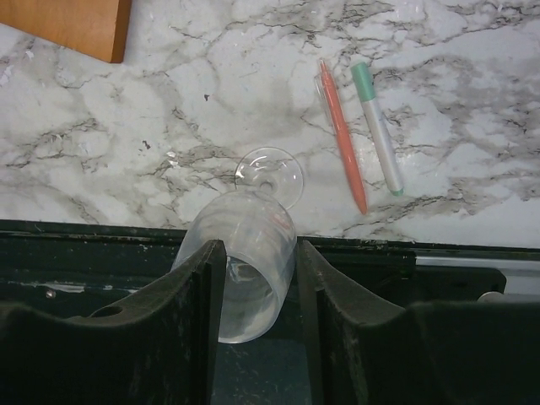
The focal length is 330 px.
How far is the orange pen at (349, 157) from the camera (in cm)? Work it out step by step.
True size ≈ 13.8 cm
Endpoints: (319, 67), (367, 209)
Size in the image = sqrt((367 - 319)^2 + (209 - 67)^2) = 150 px
Distance from the camera = focal length * true size / size in the image = 330 * 13.8 / 150 = 30.4 cm
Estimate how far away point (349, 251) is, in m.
0.345
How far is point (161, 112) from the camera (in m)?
0.312
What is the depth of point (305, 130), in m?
0.303
